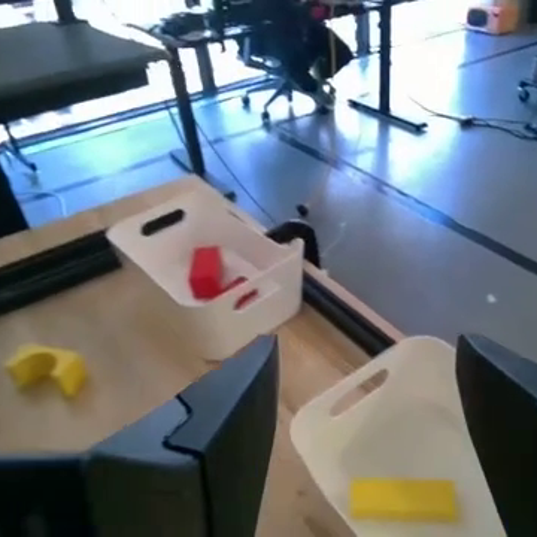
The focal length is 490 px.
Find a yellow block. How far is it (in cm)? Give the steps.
Pixel: (412, 500)
Edge pixels: (350, 498), (455, 501)
Size in pixels = √((455 - 350)² + (501 - 498)²) = 105 px
Real size ≈ 7.3 cm
Distance = focal length · real size / size in pixels = 490 · 7.3 / 105 = 34.1 cm
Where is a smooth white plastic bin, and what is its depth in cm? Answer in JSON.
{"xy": [396, 439], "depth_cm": 39.6}
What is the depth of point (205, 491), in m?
0.060
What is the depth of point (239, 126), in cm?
329.2
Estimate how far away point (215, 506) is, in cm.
6.4
